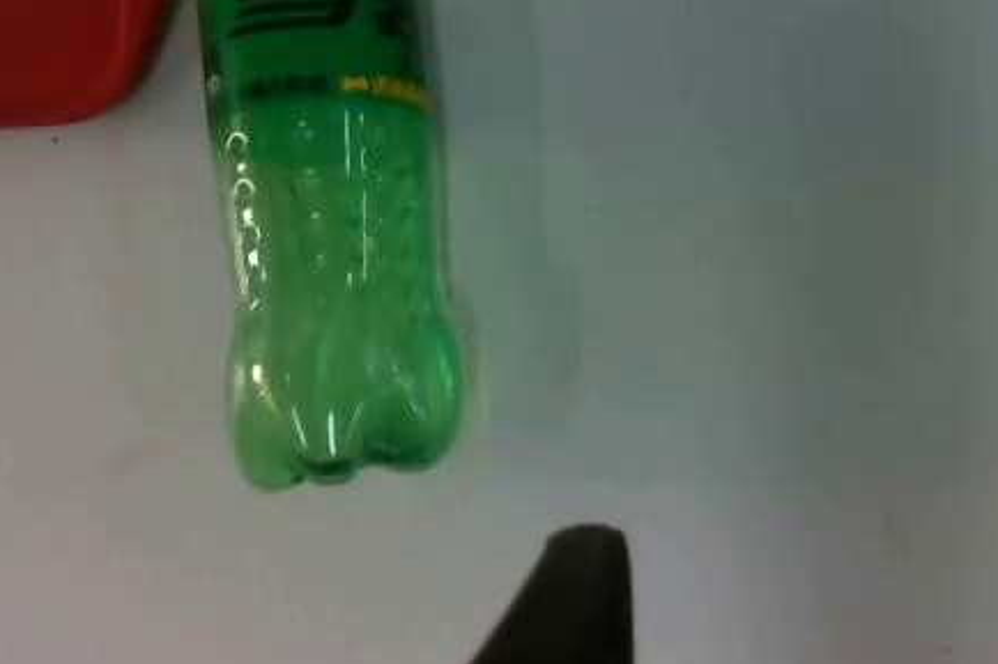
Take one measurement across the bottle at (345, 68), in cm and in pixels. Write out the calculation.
True size ≈ 6.0 cm
Endpoints: (204, 81), (424, 61)
Size in the image = √((424 - 204)² + (81 - 61)²) = 221 px
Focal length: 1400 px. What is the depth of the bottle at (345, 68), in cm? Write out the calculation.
Distance = focal length · true size / size in the image = 1400 · 6.0 / 221 = 38.0 cm
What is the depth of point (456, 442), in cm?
41.5
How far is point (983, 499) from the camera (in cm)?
40.3
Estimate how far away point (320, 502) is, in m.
0.413
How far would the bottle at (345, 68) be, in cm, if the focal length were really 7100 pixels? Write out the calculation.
Distance = focal length · true size / size in the image = 7100 · 6.0 / 221 = 192.8 cm
